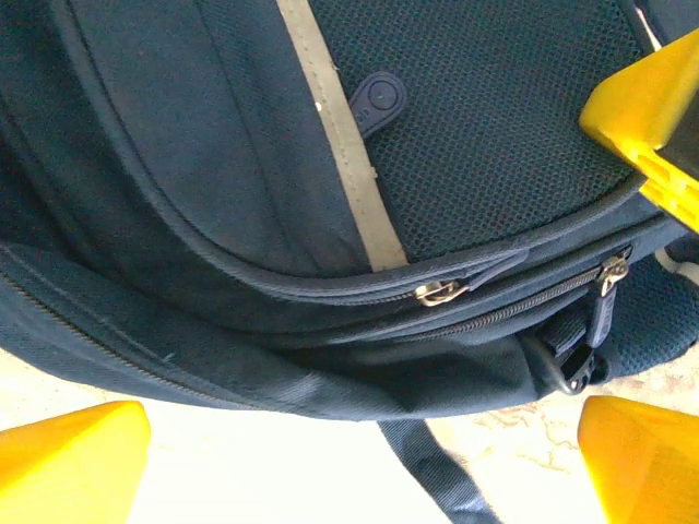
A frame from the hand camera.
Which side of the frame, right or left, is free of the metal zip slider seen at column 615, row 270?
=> Left.
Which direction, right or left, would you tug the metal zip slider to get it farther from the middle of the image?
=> Right.
